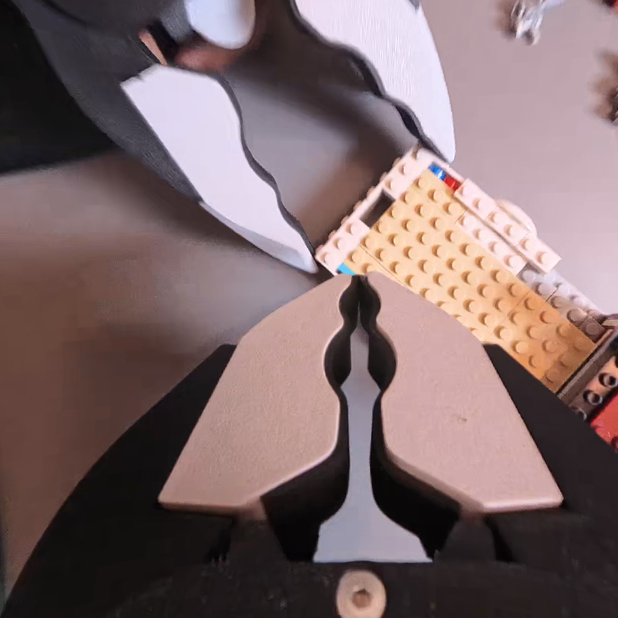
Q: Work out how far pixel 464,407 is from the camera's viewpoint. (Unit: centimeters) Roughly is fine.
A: It's 8 cm away.
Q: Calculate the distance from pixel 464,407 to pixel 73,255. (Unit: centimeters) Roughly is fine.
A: Looks like 21 cm.
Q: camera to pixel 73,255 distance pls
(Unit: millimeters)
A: Looks like 219 mm.
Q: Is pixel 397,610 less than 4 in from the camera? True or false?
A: True.
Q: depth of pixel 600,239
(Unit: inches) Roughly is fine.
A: Close to 7 in.
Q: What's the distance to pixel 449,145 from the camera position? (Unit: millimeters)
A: It's roughly 161 mm from the lens.
